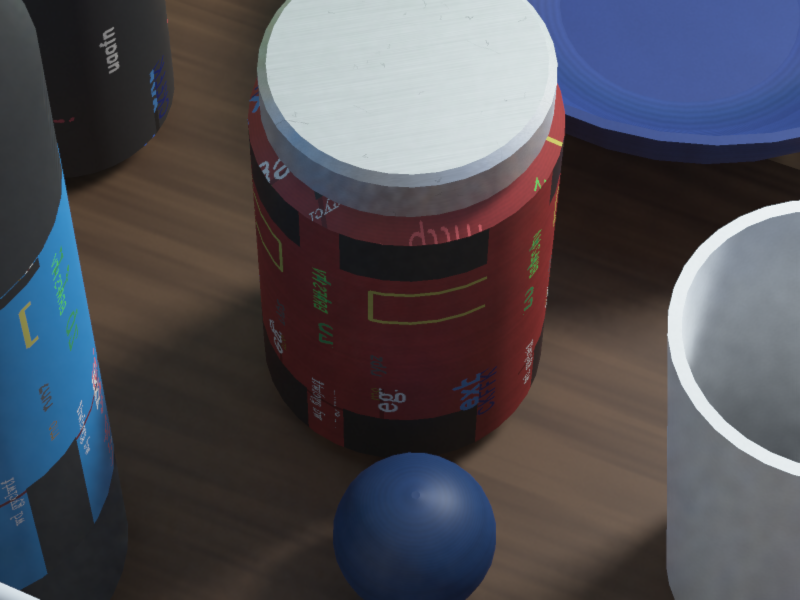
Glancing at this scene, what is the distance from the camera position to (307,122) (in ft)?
1.700

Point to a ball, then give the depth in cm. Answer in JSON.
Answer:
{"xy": [414, 530], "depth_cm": 55.6}

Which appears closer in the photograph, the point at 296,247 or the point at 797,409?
the point at 296,247

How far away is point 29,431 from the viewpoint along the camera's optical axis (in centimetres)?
49.8

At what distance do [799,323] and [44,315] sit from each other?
0.594 feet

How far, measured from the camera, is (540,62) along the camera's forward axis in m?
0.528

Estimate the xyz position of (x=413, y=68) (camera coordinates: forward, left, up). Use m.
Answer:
(0.527, -0.003, 0.051)

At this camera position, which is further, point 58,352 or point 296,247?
point 296,247

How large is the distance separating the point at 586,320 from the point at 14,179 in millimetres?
232

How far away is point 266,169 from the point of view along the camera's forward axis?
0.535 m

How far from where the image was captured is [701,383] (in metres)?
0.552

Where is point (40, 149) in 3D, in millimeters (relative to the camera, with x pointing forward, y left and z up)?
(447, 68, 28)

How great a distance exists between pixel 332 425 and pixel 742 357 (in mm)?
108

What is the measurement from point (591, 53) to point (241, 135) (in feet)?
0.339

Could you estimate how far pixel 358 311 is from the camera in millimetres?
549

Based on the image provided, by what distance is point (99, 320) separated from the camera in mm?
633

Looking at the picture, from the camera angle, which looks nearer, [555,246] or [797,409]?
[797,409]

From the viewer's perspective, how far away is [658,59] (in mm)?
679
